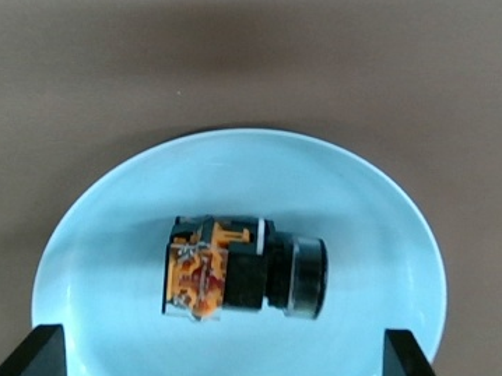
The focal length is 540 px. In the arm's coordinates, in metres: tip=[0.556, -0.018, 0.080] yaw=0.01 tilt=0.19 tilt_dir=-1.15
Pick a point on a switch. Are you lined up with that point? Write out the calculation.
Switch: at (241, 269)
Where the gripper would land: (225, 253)
Gap right in the picture ≈ 0.006 m
Gap up in the picture ≈ -0.007 m
Picture right, in the arm's axes = (cos(yaw), sin(yaw)) = (cos(0.01), sin(0.01)) = (1.000, 0.010)
Picture up, in the arm's axes = (-sin(yaw), cos(yaw)) = (-0.010, 1.000)
Move = gap right × picture right + gap up × picture up = 0.006 × (1.000, 0.010) + (-0.007) × (-0.010, 1.000) = (0.006, -0.007) m
Target = tip + move = (0.556, -0.018) + (0.006, -0.007) = (0.562, -0.025) m
Length of the move = √(0.006² + (-0.007)²) = 0.009 m
Lined up (within 0.02 m)? 0.009 < 0.02, so yes
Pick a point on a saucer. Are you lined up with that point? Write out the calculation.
Saucer: at (374, 213)
Where the gripper would land: (225, 253)
Gap right in the picture ≈ 0.068 m
Gap up in the picture ≈ 0.002 m
Picture right, in the arm's axes = (cos(yaw), sin(yaw)) = (cos(0.01), sin(0.01)) = (1.000, 0.010)
Picture up, in the arm's axes = (-sin(yaw), cos(yaw)) = (-0.010, 1.000)
Move = gap right × picture right + gap up × picture up = 0.068 × (1.000, 0.010) + 0.002 × (-0.010, 1.000) = (0.068, 0.003) m
Target = tip + move = (0.556, -0.018) + (0.068, 0.003) = (0.624, -0.015) m
Length of the move = √(0.068² + 0.003²) = 0.068 m
Lined up (within 0.02 m)? 0.068 ≥ 0.02, so no
